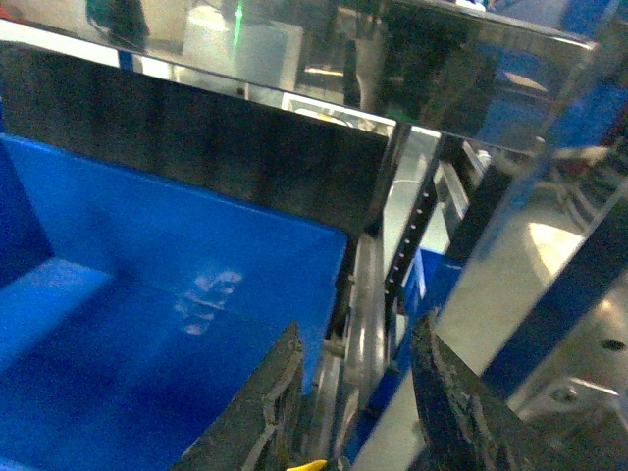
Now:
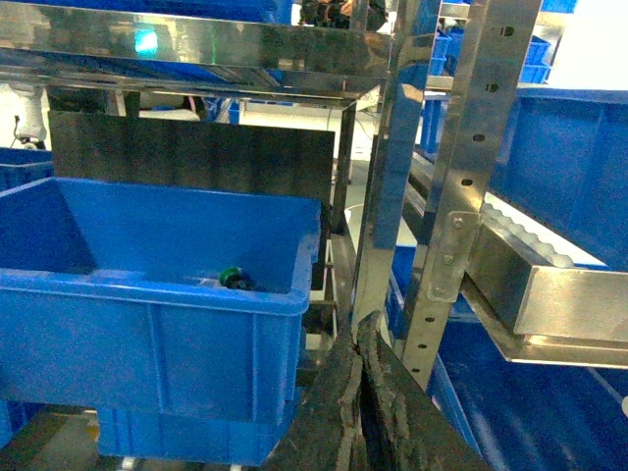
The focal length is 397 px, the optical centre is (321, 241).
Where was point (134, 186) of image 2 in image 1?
[101, 168]
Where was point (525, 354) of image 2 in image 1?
out of view
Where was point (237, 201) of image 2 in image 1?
[235, 213]
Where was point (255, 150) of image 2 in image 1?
[270, 146]
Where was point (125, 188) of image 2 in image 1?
[88, 168]
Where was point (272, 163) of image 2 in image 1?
[291, 167]
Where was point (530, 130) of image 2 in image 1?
out of view
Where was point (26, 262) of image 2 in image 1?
out of view
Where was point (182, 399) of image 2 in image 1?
out of view
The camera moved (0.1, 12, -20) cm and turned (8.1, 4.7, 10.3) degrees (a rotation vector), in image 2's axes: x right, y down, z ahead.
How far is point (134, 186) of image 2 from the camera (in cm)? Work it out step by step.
In image 1: (101, 168)
Lens distortion: small
Corrected for the turn = (101, 168) rotated by (-8.1, -4.7, -10.3) degrees = (54, 267)
Disparity in y = 267 − 186 = 81 px
Pixels from centre = 267 − 241 = 26 px
Depth = (focal length × move down − pixels from centre × move ahead) / disparity = (397 × 12 − 26 × (-20)) / 81 = (4764 − (-520)) / 81 = 5284 / 81 = 65.2 cm
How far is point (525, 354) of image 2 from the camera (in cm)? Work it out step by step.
In image 1: out of view, so can't triangulate
Depth by eye ≈ 38.2 cm
